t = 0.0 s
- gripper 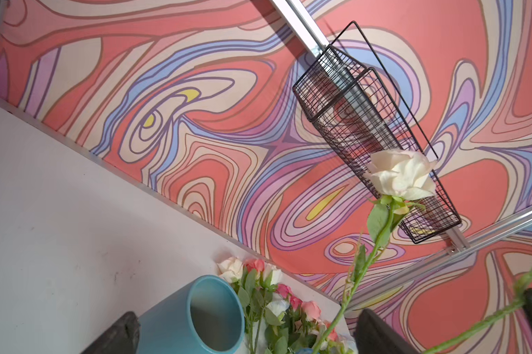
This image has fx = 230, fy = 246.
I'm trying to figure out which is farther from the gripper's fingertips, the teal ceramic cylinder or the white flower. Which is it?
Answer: the white flower
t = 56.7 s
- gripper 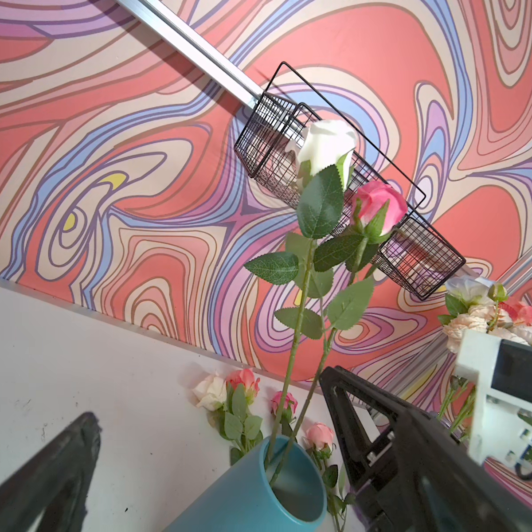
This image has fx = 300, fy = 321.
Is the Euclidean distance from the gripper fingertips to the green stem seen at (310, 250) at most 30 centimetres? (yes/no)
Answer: yes
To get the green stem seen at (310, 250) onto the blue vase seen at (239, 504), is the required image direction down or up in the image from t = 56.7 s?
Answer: down
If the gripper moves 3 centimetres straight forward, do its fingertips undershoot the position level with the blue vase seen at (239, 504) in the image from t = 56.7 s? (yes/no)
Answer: yes
